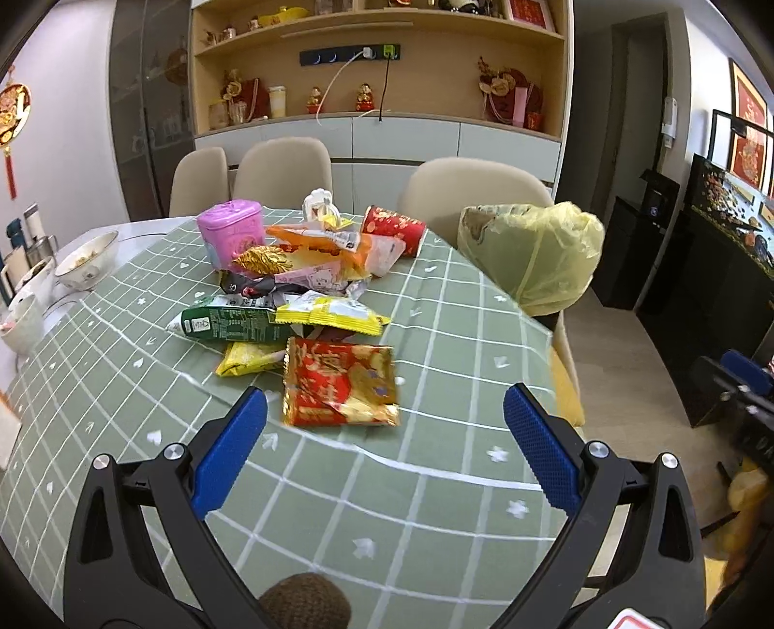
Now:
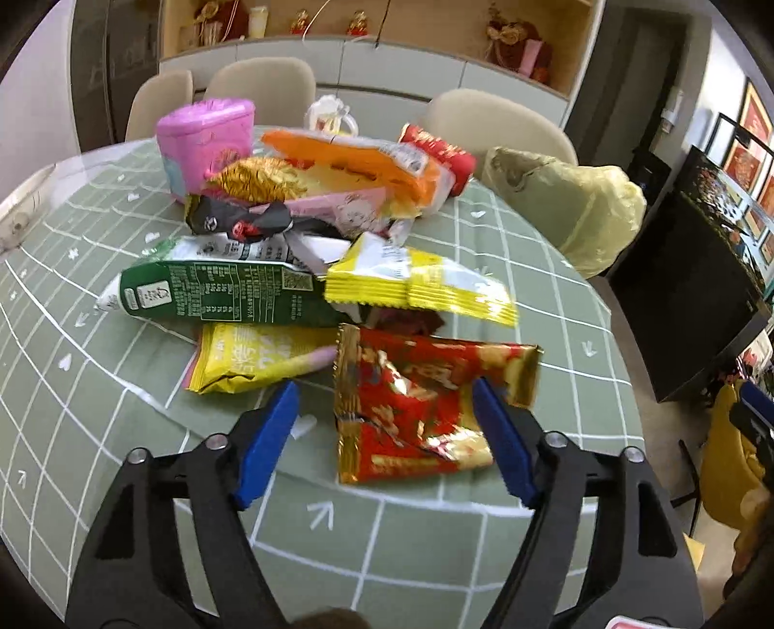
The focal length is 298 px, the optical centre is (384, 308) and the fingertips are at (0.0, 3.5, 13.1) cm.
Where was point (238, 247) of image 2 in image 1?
[249, 301]
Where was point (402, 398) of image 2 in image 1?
[314, 374]
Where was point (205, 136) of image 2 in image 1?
[230, 230]
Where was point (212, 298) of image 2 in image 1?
[232, 327]
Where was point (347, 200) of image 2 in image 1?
[315, 271]
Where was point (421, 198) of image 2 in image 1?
[359, 266]
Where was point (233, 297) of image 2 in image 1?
[243, 327]
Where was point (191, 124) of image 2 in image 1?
[220, 222]
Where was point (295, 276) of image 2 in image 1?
[273, 315]
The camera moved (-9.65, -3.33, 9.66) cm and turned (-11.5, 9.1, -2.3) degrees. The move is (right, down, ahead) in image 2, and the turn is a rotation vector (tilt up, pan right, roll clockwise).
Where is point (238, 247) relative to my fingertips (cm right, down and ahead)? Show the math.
Match in image 1: (249, 301)
Lens distortion: too large to triangulate
Depth by eye: about 14.6 cm
Right of the camera: about -7.9 cm
Down from the camera: about -3.3 cm
From the fingertips = (right, down, depth) - fingertips = (-7.9, -3.3, 14.6) - (0.0, 3.5, 13.1) = (-7.9, -6.8, 1.5) cm
Would closing now pinch that exact spot? no
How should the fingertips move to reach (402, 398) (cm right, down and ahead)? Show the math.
Match in image 1: (314, 374)
Lens distortion: small
Corrected for the turn = (314, 374) rotated by (11.5, -9.1, 2.3) degrees = (262, 311)
Disparity in x = 262 - 402 = -140 px
Pixels from centre = 262 - 384 = -122 px
Depth = (focal length * move right - pixels from centre * move ahead) / disparity = (298 * (-9.65) - (-122) * 9.66) / (-140) = (-2875.7 - (-1178.52)) / (-140) = -1697.18 / (-140) = 12.1 cm
Right of the camera = (x - centre x) * depth / focal length = (402 - 384) * 12.1 / 298 = 0.7 cm
Down from the camera = (y - centre y) * depth / focal length = (398 - 308) * 12.1 / 298 = 3.7 cm
From the fingertips = (right, down, depth) - fingertips = (0.7, 3.7, 12.1) - (0.0, 3.5, 13.1) = (0.7, 0.2, -1.0) cm
Would closing now pinch that exact spot? yes
